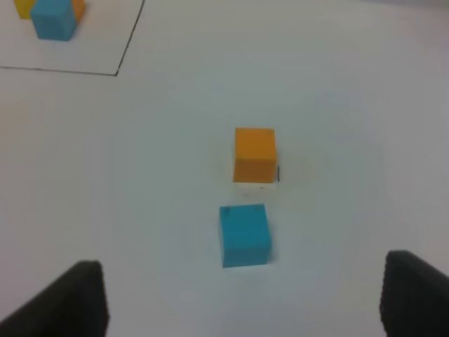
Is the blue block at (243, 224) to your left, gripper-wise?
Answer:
no
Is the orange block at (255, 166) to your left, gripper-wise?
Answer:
no
